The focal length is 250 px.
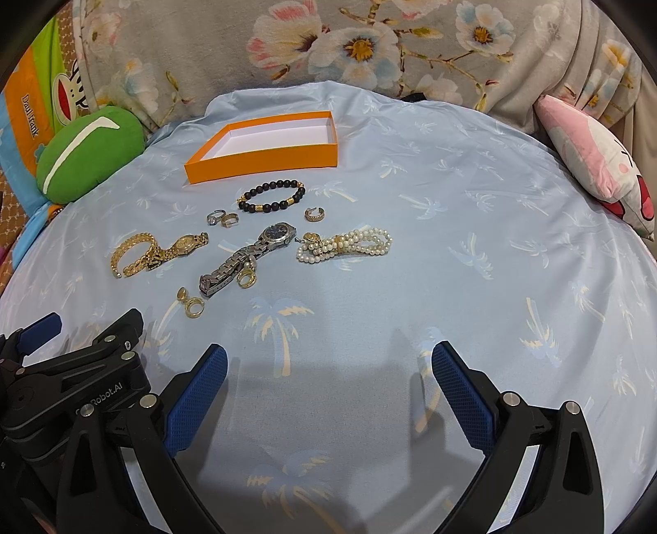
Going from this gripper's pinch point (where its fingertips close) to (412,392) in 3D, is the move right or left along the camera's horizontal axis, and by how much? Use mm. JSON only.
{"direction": "right", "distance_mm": 41}

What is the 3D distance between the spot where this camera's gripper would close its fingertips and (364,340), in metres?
0.02

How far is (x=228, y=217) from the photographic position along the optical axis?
23.0 cm

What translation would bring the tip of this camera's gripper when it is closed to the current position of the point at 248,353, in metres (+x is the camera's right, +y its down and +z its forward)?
(-0.048, 0.008, 0.007)

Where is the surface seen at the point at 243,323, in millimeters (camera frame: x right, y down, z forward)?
(-54, 29, 151)

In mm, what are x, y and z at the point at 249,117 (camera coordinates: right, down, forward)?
(-185, -361, 477)

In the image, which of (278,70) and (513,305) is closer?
(513,305)

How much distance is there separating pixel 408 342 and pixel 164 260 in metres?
0.21

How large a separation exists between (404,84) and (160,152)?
0.59m

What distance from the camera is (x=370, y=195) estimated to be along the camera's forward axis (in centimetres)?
24.8

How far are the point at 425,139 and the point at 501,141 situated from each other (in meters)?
0.21

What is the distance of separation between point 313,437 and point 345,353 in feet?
0.16

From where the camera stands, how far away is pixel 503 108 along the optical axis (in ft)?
1.43

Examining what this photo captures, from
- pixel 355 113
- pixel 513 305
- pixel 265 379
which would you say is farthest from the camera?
pixel 355 113

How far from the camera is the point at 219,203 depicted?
25.4 centimetres

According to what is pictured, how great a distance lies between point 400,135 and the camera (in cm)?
38.8

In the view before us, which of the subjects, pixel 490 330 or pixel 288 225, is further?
pixel 288 225

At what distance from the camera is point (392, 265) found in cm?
18.1

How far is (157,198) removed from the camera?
0.28 metres

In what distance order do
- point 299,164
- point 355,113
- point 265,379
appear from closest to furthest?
point 265,379, point 299,164, point 355,113

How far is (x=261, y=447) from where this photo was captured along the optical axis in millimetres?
100

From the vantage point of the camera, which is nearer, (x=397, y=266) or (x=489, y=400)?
(x=489, y=400)

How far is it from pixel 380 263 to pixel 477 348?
90 mm

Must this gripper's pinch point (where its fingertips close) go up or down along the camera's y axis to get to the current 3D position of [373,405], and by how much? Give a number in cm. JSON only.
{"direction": "down", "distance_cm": 2.8}

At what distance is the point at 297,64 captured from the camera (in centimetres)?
44.0

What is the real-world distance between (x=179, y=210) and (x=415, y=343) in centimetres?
27.6

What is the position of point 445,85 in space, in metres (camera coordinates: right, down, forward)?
(0.291, -0.481, 0.458)
